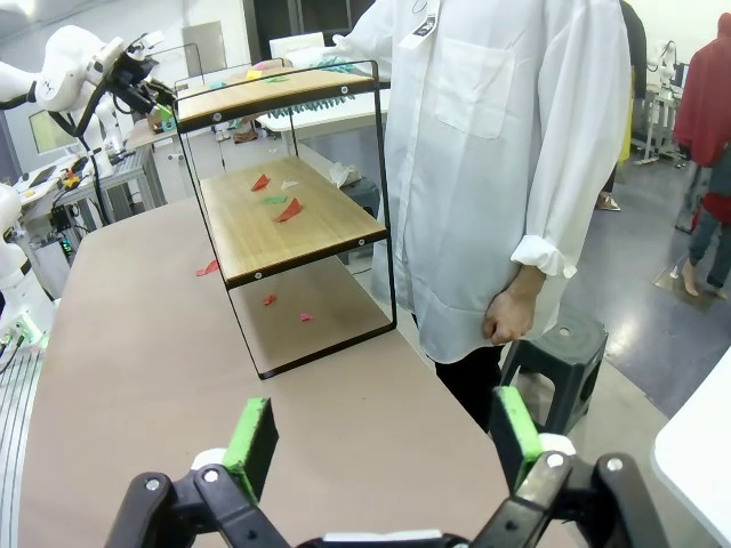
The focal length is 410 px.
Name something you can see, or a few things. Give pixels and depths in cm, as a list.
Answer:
- white coat (503,150): 54.1 cm

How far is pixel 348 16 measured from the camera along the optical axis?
6.246m

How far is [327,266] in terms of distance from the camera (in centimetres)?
74.2

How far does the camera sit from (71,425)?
1.528 ft

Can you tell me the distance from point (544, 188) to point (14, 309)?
1184 mm

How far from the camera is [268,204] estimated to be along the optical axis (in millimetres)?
595

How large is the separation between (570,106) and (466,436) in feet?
1.417

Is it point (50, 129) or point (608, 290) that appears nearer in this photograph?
point (608, 290)

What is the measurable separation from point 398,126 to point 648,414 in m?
1.379

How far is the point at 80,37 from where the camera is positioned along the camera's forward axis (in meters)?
0.555

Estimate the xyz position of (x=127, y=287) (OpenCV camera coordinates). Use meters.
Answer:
(-0.491, 0.004, 0.752)

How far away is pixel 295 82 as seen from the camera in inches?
15.80

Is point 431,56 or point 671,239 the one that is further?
point 671,239

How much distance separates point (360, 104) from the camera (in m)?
2.040

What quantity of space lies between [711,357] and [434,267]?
1.638 m

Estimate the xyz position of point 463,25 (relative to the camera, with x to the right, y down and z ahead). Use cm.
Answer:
(13.8, -36.7, 49.1)

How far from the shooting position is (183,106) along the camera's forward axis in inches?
14.73

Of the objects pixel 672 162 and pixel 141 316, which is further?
pixel 672 162
